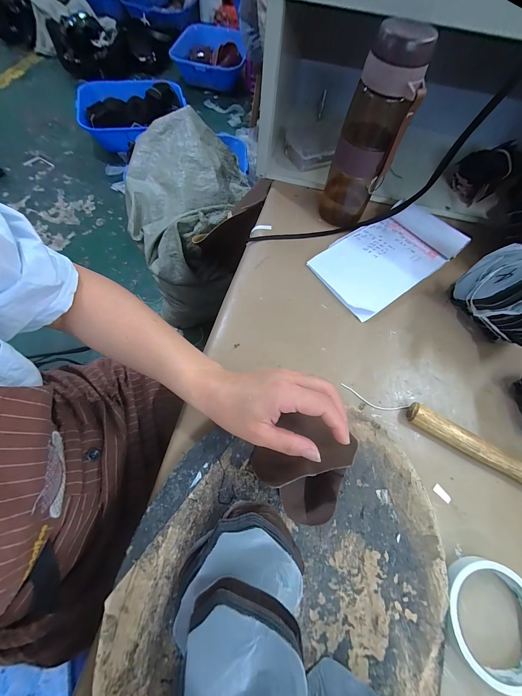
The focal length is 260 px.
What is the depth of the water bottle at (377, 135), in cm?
36.7
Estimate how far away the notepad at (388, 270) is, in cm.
41.4
